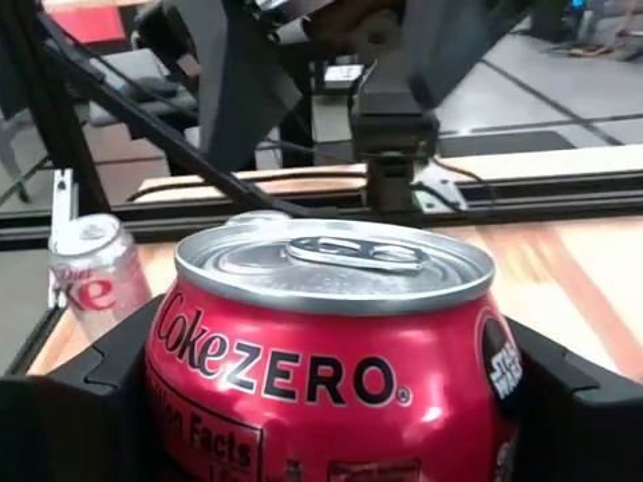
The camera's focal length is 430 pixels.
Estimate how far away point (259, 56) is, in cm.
17.6
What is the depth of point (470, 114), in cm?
279.1
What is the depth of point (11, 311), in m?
1.67
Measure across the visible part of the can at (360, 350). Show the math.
True span ≈ 6.2 cm
Edge pixels: (146, 350), (517, 350)
Span in the image = 517 − 146 = 371 px
